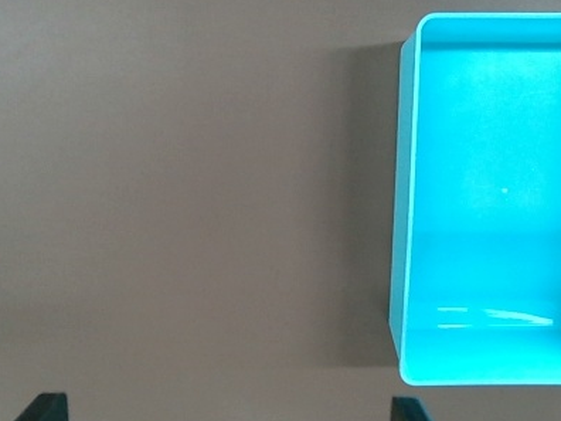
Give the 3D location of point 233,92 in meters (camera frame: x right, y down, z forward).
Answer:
(-0.047, -0.117, 0.543)

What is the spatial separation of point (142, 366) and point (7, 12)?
1.277 ft

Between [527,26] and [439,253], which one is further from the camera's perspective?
[439,253]

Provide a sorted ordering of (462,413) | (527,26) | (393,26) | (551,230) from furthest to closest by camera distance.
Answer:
(462,413), (551,230), (393,26), (527,26)

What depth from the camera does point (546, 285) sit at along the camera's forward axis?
1.910ft

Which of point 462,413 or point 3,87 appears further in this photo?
point 462,413

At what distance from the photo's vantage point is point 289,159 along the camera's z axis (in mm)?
556

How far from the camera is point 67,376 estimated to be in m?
0.600

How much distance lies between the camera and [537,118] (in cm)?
54.9

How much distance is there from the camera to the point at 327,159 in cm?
55.6

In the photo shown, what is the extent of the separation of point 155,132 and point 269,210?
0.460 ft

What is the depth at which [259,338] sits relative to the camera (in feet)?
1.943

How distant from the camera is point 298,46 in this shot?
0.535 metres

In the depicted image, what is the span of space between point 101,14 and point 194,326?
0.332 meters

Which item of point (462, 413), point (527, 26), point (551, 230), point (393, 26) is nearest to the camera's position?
point (527, 26)

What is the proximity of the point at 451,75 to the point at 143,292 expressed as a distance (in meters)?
0.385

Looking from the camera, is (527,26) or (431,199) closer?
(527,26)

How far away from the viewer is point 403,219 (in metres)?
0.497

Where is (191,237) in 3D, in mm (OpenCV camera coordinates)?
(-92, 28, 570)

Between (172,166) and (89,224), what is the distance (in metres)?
0.107

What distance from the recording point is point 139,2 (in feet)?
1.727

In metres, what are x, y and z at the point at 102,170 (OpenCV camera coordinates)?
(-0.182, -0.041, 0.557)

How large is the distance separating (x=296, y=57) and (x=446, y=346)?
32.5 centimetres
